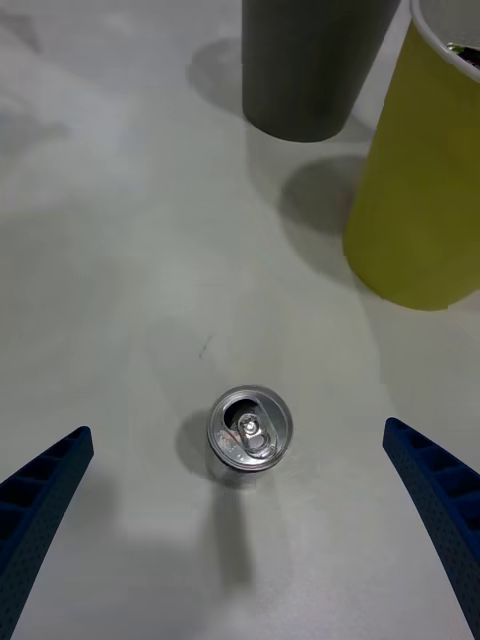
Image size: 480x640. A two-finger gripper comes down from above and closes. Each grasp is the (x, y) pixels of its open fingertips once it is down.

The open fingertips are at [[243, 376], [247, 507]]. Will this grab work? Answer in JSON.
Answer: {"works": true}

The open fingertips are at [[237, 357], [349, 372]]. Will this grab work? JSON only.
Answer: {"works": false, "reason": "misses"}

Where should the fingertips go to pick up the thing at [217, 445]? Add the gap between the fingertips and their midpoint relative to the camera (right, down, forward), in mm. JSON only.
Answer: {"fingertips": [[196, 411], [295, 464]], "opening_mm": 74, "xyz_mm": [6, 76, 261]}

